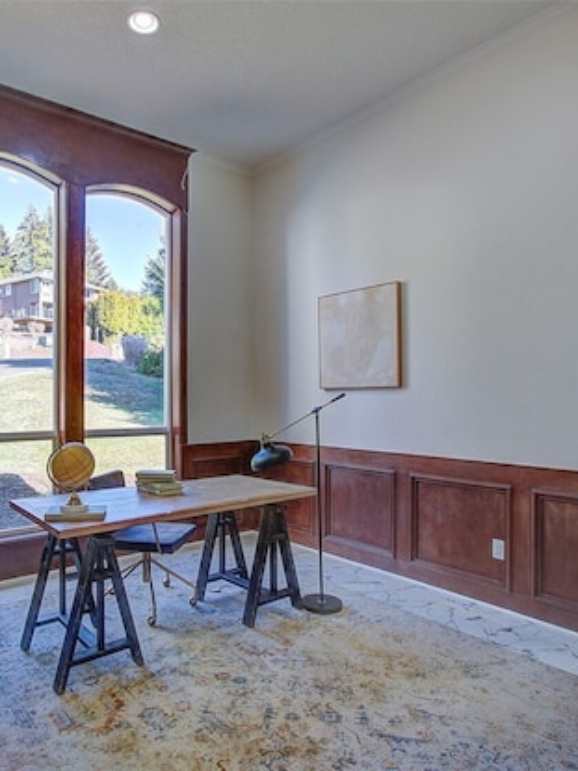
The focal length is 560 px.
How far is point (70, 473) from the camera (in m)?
2.670
